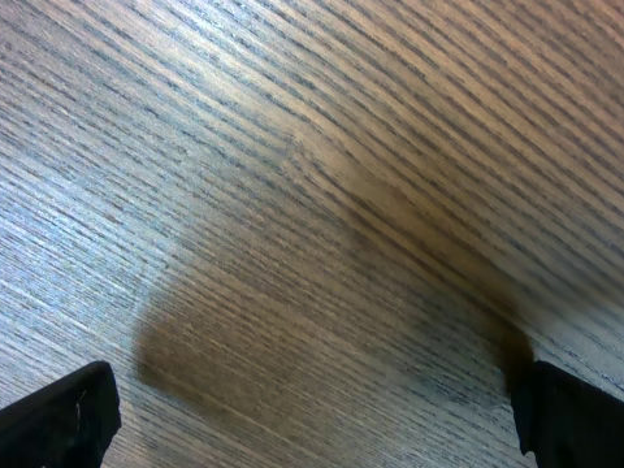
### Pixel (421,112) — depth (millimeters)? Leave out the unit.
85

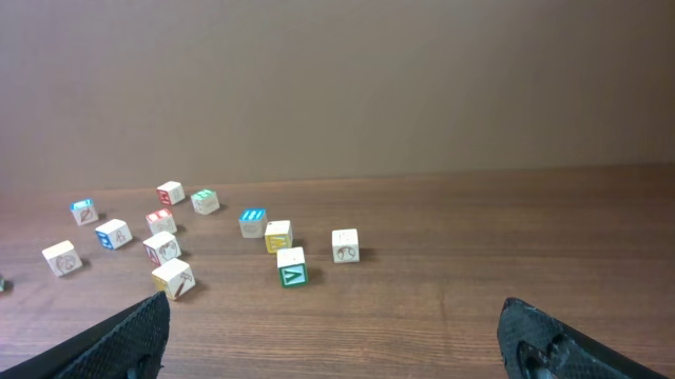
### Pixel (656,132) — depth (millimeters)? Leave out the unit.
547

